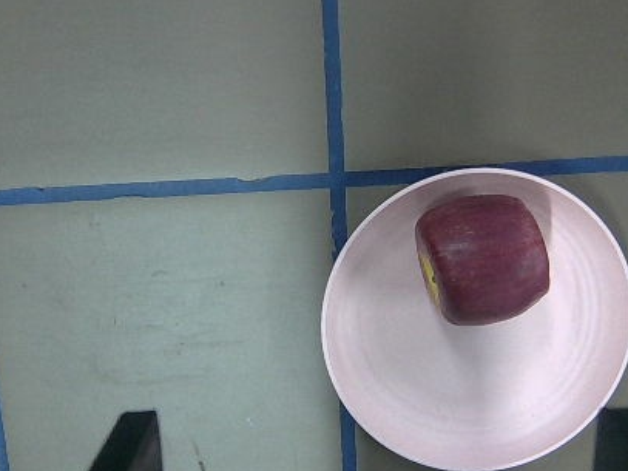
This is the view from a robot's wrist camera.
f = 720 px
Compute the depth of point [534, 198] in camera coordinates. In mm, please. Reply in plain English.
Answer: In camera coordinates, point [534, 198] has a depth of 439 millimetres.
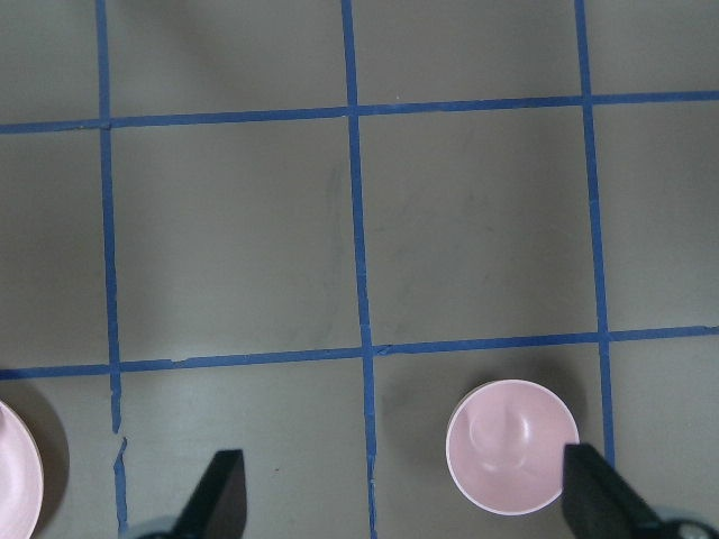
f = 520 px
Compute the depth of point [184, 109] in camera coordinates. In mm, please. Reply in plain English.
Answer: In camera coordinates, point [184, 109] has a depth of 505 millimetres.
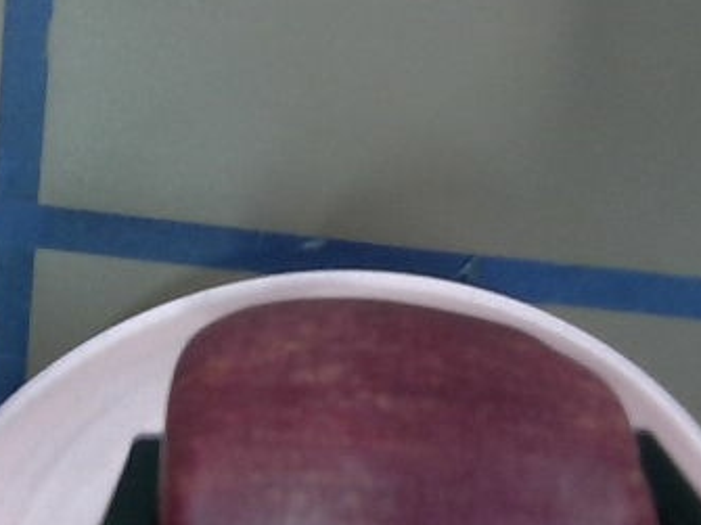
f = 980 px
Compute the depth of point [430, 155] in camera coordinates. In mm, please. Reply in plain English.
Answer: In camera coordinates, point [430, 155] has a depth of 213 millimetres.
